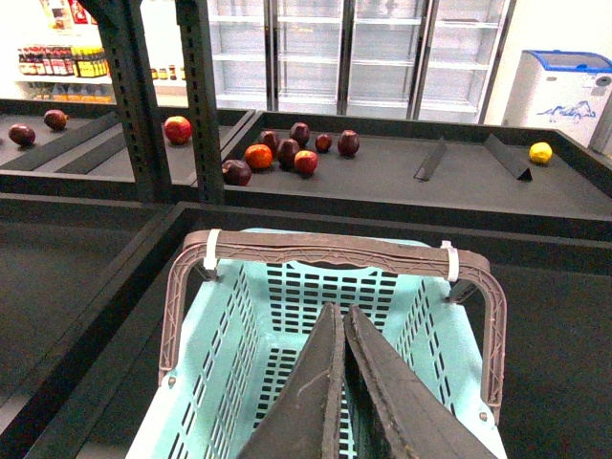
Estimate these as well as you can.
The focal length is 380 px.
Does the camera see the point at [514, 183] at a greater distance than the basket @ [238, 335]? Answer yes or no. yes
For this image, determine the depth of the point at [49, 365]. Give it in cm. approx. 50.2 cm
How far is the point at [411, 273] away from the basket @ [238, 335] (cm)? approx. 27.6 cm
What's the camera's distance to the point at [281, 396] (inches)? approx. 2.8 in
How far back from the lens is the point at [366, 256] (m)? approx. 0.315 m
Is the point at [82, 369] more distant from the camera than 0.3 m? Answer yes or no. yes
